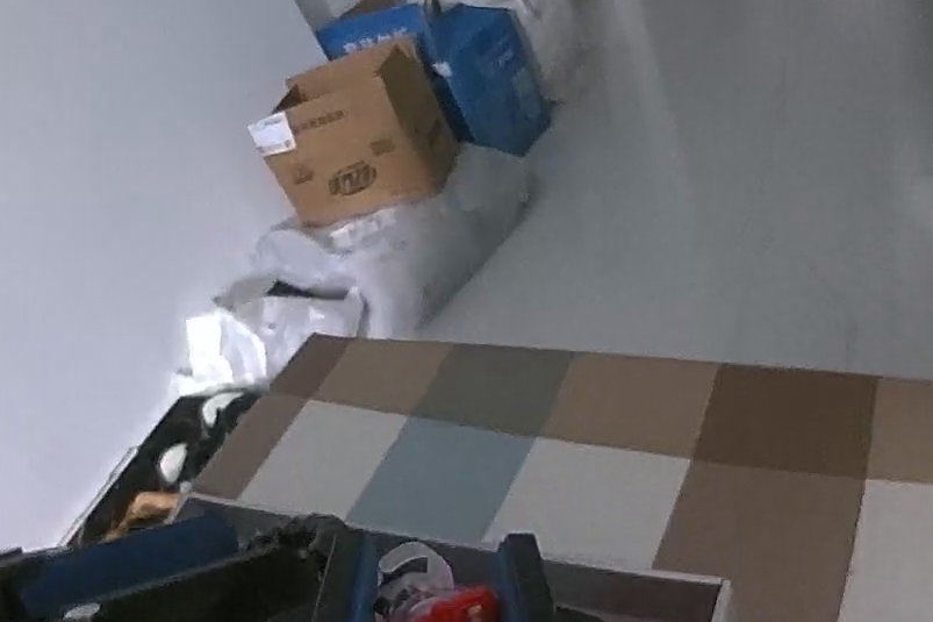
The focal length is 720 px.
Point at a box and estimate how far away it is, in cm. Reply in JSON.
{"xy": [357, 140], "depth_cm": 105.6}
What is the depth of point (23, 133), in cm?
85.8
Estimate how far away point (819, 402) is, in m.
0.226
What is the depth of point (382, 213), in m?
1.118
